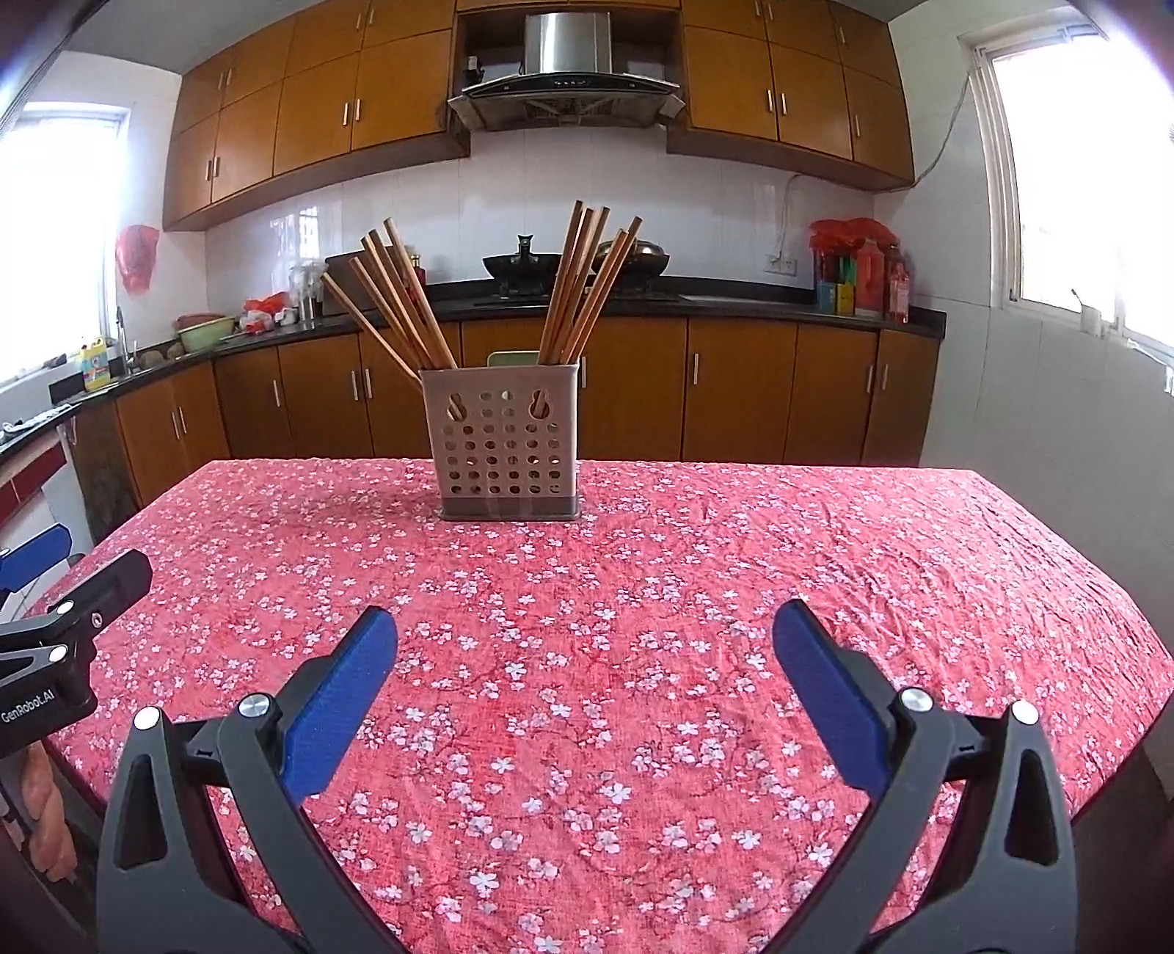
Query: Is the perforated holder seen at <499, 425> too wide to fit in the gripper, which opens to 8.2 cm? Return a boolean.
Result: True
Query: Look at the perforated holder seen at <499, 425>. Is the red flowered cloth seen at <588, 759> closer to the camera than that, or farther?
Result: Closer
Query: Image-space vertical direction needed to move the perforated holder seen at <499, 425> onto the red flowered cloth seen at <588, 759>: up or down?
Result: Down
